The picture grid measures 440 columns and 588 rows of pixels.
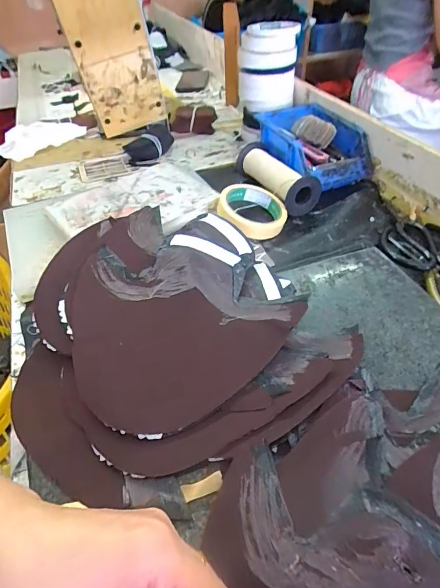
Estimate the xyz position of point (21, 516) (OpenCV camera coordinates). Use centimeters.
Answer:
(-9.4, 10.5, 17.7)

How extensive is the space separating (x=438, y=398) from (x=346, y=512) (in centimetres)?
13.5

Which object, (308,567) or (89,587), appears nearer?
(89,587)

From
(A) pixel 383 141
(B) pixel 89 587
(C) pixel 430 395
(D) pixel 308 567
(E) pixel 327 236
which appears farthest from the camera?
(A) pixel 383 141

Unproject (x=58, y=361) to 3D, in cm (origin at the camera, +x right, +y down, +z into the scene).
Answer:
(-13.9, 5.8, 32.2)

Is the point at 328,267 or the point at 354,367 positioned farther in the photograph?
the point at 328,267

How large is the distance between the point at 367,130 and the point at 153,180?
349 mm

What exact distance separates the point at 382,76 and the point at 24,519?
180.4 cm

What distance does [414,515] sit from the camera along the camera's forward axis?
0.676 feet

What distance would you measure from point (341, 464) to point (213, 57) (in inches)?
51.41

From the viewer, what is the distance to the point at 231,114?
89.7cm

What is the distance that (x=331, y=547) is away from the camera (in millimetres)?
212

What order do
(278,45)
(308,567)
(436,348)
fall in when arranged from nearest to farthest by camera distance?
(308,567) → (436,348) → (278,45)

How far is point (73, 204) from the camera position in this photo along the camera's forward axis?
0.529 m

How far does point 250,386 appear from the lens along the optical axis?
0.949 ft

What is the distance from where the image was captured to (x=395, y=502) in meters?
0.213

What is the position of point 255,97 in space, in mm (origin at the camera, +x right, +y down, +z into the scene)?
(70, -382, 726)

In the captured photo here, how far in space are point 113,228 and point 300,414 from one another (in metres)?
0.278

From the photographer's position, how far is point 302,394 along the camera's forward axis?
0.930ft

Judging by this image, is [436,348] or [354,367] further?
[436,348]

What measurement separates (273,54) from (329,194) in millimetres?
310

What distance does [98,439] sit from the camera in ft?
0.919

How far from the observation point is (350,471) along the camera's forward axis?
0.239m
